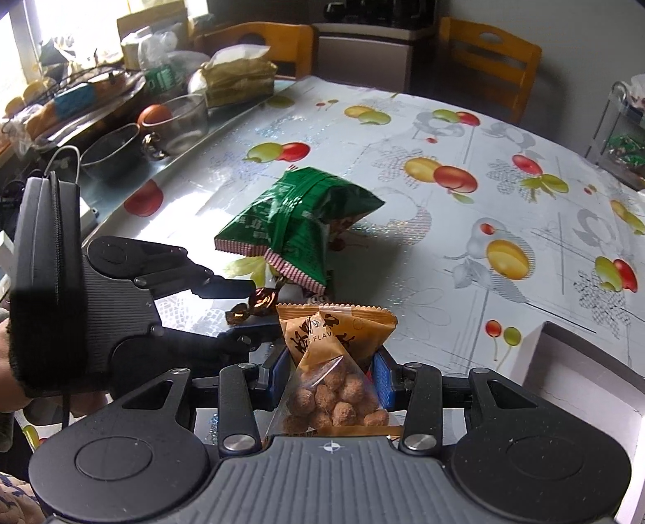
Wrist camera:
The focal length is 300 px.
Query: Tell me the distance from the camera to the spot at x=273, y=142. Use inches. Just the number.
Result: 17.7
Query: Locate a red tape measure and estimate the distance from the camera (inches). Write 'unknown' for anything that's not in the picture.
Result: unknown
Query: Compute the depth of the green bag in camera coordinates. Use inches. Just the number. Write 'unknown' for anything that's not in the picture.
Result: 9.4
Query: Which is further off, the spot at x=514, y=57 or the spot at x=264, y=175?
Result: spot at x=514, y=57
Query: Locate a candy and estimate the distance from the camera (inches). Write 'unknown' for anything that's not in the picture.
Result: x=259, y=303, 9.6 in
